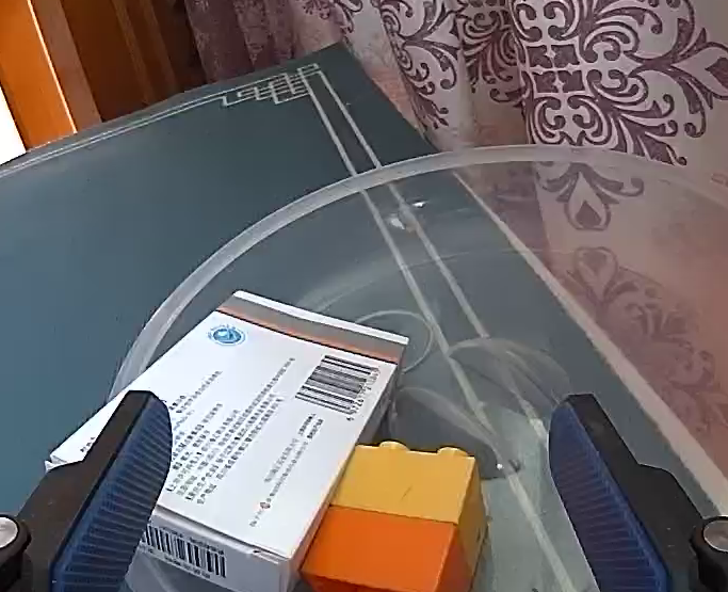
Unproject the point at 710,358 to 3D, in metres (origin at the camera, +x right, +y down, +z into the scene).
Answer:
(0.113, 0.023, 0.193)

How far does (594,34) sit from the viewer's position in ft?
0.709

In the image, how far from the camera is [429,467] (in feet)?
0.503

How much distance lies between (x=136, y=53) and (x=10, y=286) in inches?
20.79

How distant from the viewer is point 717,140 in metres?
0.207

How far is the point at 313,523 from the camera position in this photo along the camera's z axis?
0.463 ft

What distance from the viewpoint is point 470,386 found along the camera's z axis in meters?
0.215

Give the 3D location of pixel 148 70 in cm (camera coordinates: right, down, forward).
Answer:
(-28.6, -29.2, 79.8)

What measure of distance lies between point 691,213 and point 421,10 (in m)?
0.162

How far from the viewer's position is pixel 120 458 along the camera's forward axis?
0.309ft

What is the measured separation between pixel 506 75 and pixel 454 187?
0.094 m

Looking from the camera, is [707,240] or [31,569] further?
[707,240]

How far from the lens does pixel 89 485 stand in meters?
0.086

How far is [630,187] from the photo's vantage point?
239mm

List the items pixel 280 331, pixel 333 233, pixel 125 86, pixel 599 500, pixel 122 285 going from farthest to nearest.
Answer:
pixel 125 86
pixel 122 285
pixel 333 233
pixel 280 331
pixel 599 500

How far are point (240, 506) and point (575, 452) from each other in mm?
76

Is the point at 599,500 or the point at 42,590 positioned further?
the point at 599,500

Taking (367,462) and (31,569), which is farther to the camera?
(367,462)

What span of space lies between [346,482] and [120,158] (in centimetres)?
39.3

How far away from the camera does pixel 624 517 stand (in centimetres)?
8.1

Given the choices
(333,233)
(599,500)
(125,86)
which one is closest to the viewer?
(599,500)

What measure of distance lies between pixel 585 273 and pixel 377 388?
106 mm

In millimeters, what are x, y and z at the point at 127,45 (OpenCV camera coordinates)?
(-298, -308, 741)
